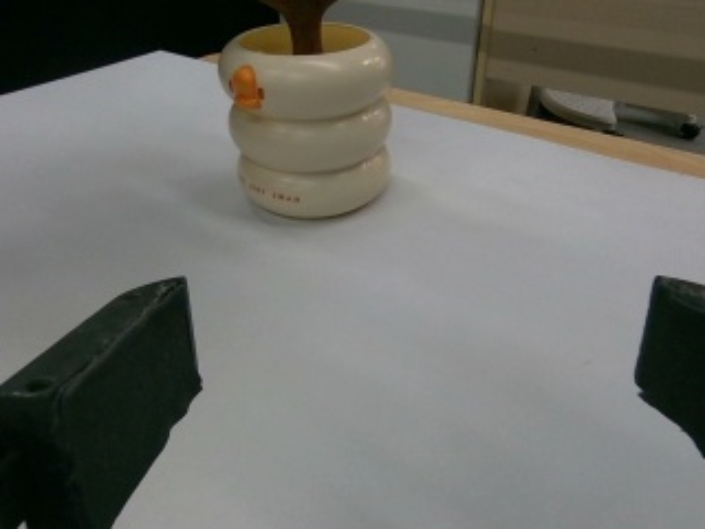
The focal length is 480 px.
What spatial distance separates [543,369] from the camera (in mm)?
210

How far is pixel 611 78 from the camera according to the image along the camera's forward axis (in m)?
1.252

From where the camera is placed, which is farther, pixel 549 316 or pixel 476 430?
pixel 549 316

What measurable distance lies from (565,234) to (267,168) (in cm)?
18.6

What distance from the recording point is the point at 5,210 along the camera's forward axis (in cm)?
32.7

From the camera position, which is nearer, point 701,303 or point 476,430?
point 701,303

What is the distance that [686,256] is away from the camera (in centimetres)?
26.7

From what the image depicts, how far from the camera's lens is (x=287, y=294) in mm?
254

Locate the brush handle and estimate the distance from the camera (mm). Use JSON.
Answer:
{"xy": [302, 25], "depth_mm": 274}

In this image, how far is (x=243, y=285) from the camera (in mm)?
261

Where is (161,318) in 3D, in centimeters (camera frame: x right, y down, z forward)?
(-3.0, 0.9, 7.7)

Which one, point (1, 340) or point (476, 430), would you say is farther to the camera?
point (1, 340)

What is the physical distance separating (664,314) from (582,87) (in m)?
1.451

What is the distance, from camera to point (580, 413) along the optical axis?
7.54 inches

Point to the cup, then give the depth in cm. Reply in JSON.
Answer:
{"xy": [305, 117], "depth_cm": 26.2}

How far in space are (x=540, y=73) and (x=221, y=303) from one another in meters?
1.387

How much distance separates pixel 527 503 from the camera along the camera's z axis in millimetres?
165

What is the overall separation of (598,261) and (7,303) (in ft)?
1.050

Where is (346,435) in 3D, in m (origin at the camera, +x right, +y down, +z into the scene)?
(-0.002, 0.067, 0.189)
